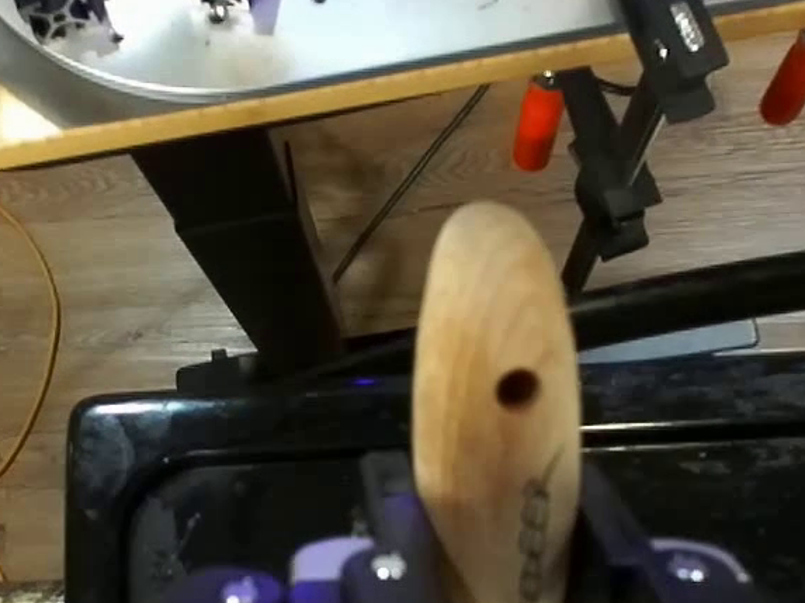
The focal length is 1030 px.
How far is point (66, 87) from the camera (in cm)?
40.7
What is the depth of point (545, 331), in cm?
13.7
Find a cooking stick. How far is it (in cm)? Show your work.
Pixel: (496, 418)
Opposite edges: (413, 468), (580, 468)
Size in pixels = 580 - 413 = 167 px
Physical size ≈ 2.3 cm
Depth = focal length * physical size / size in pixels = 1030 * 2.3 / 167 = 14.2 cm
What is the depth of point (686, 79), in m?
0.342
